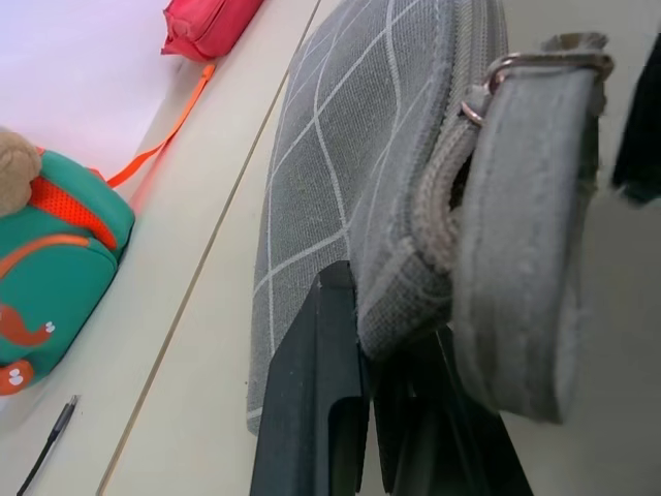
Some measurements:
1. What is the Euclidean distance between the spot at pixel [85, 290] and the spot at pixel [225, 241] in centimeters? Format: JSON
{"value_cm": 22}
2. What's the camera-distance offset of the spot at pixel [225, 241] beyond the spot at pixel [421, 298] in centimeters? Format: JSON
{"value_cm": 19}
3. Give the depth of the spot at pixel [438, 359] relative to the camera. I need it in centimeters. Format: JSON
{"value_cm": 6}
